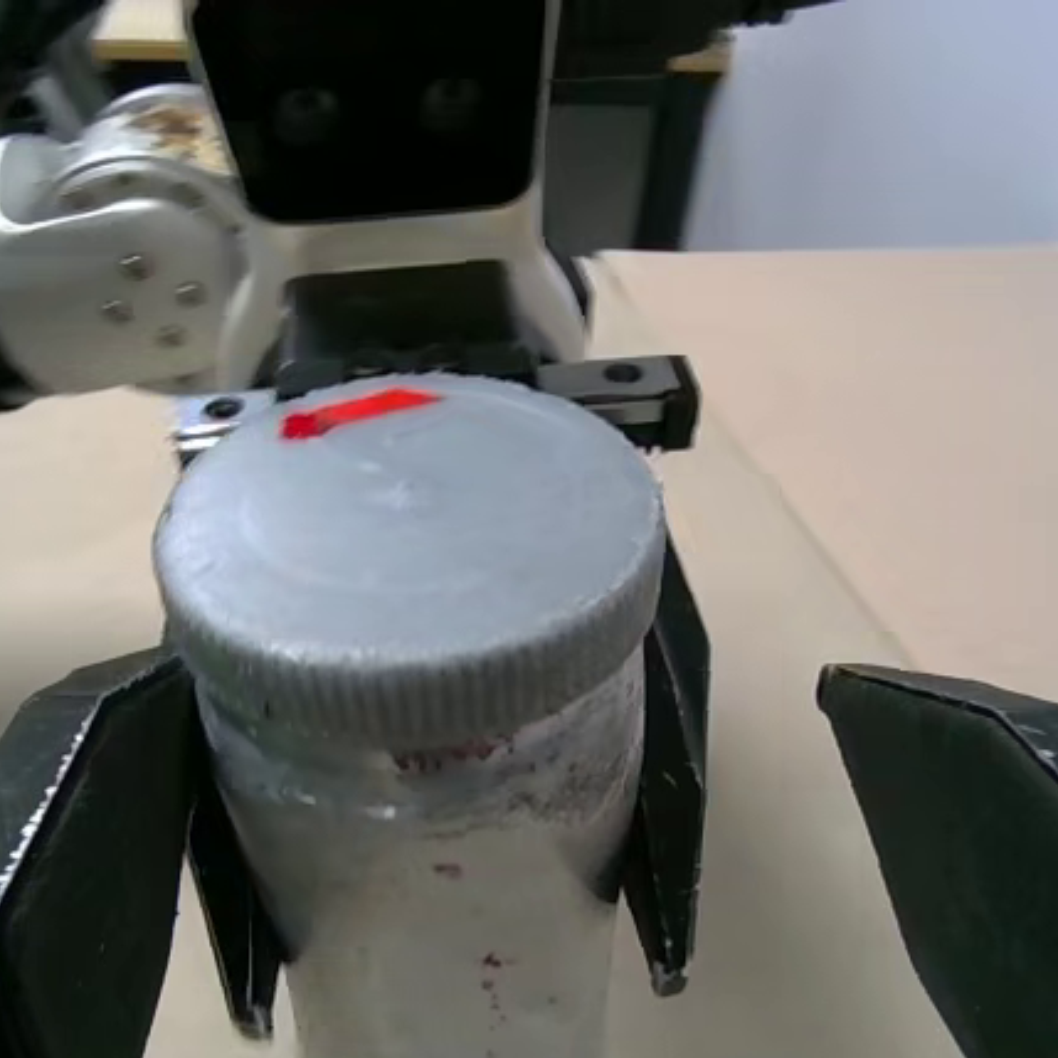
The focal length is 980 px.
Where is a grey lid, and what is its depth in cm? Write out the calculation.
Pixel: (430, 573)
Edge pixels: (156, 561), (662, 561)
Size in the image = 662 - 156 = 506 px
Physical size ≈ 4.2 cm
Depth = focal length · physical size / size in the image = 980 · 4.2 / 506 = 8.1 cm
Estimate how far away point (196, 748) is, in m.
0.09
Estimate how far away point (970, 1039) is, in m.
0.08
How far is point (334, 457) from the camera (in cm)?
9.0
